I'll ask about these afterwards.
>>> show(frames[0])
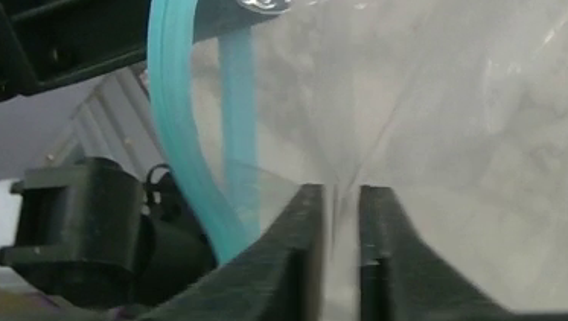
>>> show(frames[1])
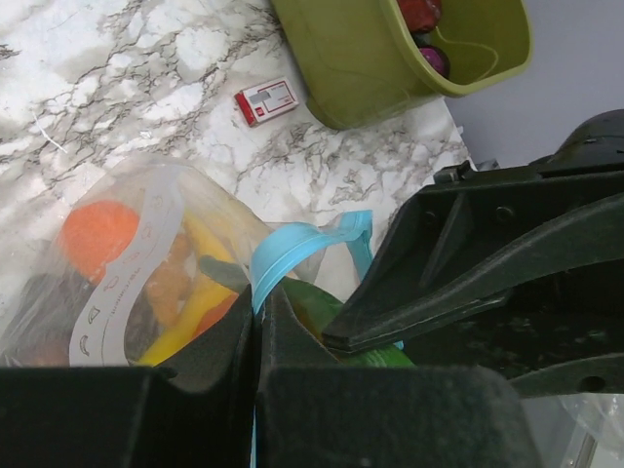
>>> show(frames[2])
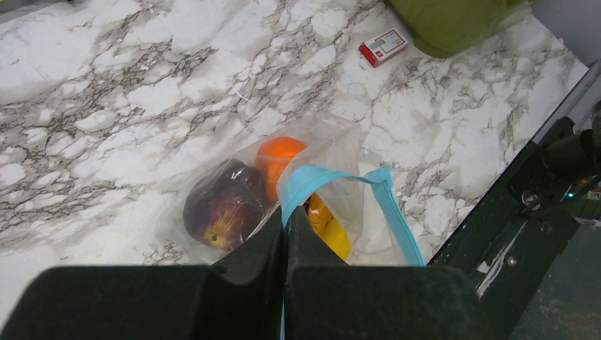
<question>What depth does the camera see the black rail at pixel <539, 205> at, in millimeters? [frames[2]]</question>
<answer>427</answer>
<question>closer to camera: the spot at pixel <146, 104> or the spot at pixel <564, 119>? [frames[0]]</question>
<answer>spot at pixel <564, 119></answer>
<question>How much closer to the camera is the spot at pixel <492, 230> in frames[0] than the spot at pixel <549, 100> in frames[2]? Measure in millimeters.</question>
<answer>121</answer>
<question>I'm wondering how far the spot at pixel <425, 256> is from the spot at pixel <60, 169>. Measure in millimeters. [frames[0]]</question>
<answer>384</answer>
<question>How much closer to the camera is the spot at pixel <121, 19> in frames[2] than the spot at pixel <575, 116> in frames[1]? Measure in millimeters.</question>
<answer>273</answer>
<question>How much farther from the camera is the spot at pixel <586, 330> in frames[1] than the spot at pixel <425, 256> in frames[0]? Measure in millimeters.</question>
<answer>54</answer>
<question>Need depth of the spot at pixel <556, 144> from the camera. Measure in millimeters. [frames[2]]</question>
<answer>435</answer>
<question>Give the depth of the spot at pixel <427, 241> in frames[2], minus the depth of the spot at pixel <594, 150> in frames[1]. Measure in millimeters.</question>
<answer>207</answer>
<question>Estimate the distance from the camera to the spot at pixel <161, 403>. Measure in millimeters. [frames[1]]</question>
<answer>36</answer>
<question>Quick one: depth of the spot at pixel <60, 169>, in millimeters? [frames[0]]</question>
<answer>446</answer>
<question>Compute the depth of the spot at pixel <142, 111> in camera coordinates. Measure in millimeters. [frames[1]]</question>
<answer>379</answer>
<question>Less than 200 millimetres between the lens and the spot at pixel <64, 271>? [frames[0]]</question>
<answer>nope</answer>
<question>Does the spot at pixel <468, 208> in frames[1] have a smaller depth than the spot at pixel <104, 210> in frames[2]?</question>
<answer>yep</answer>
